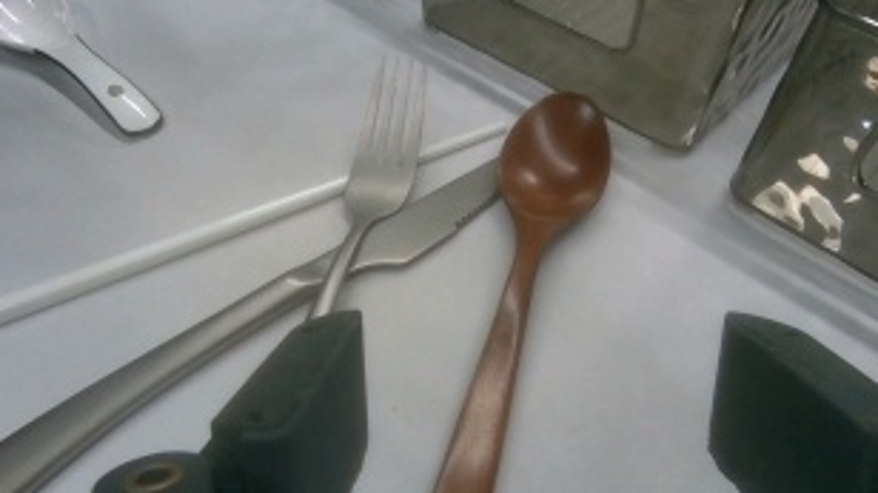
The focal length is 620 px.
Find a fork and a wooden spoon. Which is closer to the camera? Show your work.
Fork: pixel (389, 135), depth ~ 24.6 cm
Wooden spoon: pixel (554, 172), depth ~ 22.1 cm
Depths: 22.1 < 24.6
Answer: wooden spoon
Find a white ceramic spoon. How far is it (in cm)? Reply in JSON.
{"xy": [21, 18], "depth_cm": 27.2}
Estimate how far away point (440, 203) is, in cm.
22.8
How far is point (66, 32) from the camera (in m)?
0.269
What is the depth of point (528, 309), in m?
0.196
